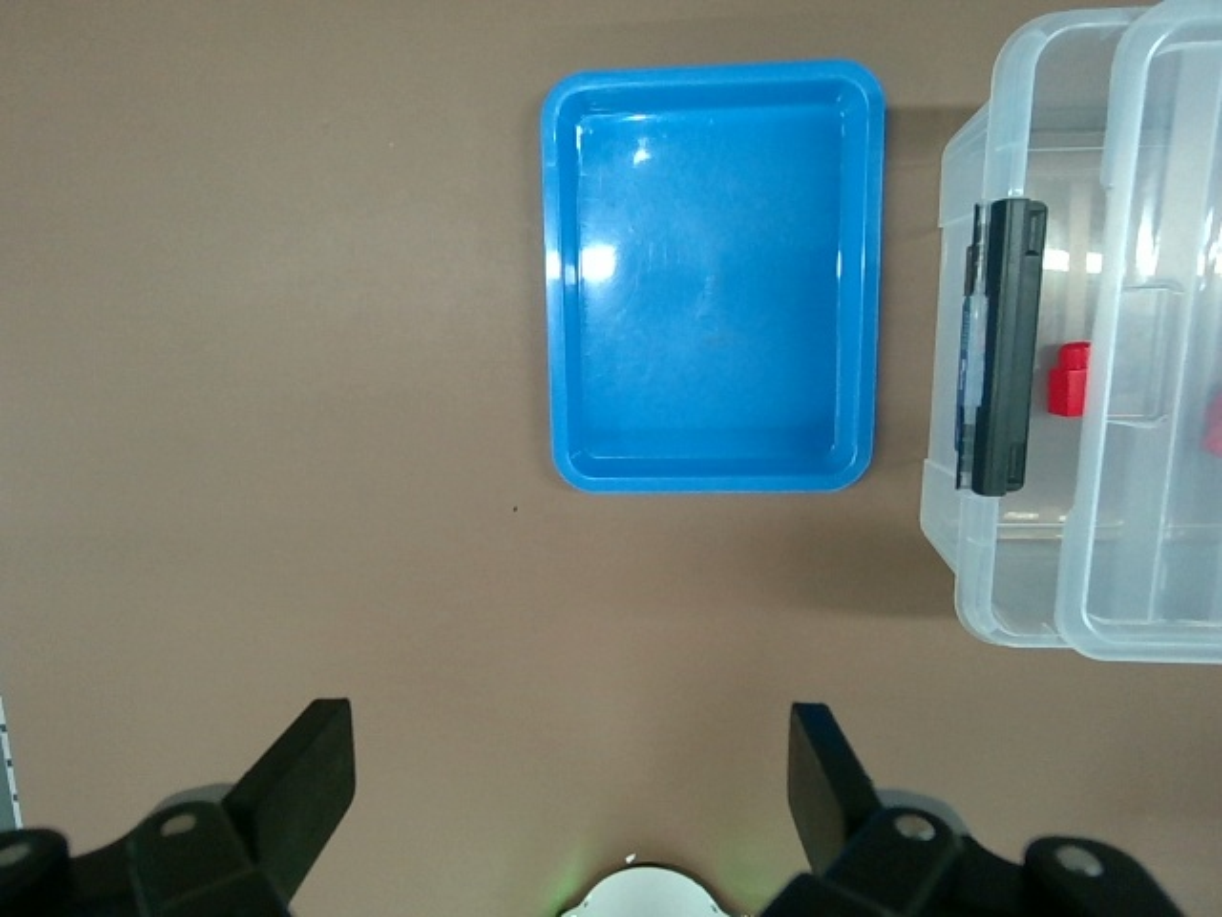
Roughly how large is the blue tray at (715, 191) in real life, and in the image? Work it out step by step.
True size ≈ 33.1 cm
Edge pixels: (713, 67), (713, 490)
Size in pixels = 490 - 67 = 423 px
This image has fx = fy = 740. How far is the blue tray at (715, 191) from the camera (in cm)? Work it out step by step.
Depth = focal length · true size / size in pixels = 740 · 33.1 / 423 = 57.9 cm
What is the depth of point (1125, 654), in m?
0.465
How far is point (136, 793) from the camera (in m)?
0.745
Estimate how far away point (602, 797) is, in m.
0.712
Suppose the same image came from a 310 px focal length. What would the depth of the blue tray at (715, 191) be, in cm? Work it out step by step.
Depth = focal length · true size / size in pixels = 310 · 33.1 / 423 = 24.3 cm
